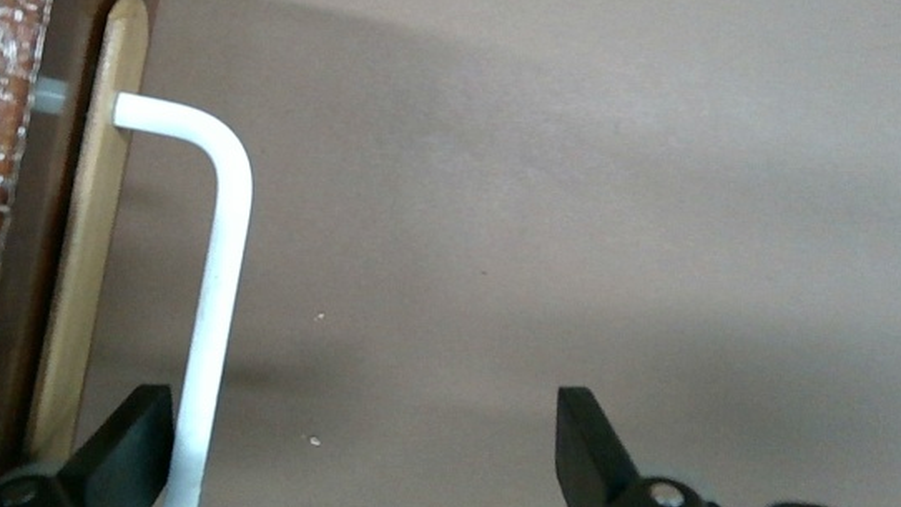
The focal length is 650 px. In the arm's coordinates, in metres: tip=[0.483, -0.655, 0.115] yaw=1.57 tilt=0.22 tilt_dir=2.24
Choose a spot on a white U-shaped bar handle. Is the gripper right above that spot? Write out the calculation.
White U-shaped bar handle: at (138, 112)
Going straight down, the gripper lands at: (338, 330)
Gap right in the image ≈ -0.048 m
Gap up in the image ≈ 0.075 m
Image right, in the arm's axes = (cos(yaw), sin(yaw)) = (cos(1.57), sin(1.57)) = (0.001, 1.000)
Image up, in the arm's axes = (-sin(yaw), cos(yaw)) = (-1.000, 0.001)
Move = gap right × image right + gap up × image up = -0.048 × (0.001, 1.000) + 0.075 × (-1.000, 0.001) = (-0.075, -0.048) m
Goal = tip + move = (0.483, -0.655) + (-0.075, -0.048) = (0.408, -0.703) m
Length of the move = √((-0.075)² + (-0.048)²) = 0.089 m
Lined up (within 0.02 m)? 0.089 ≥ 0.02, so no
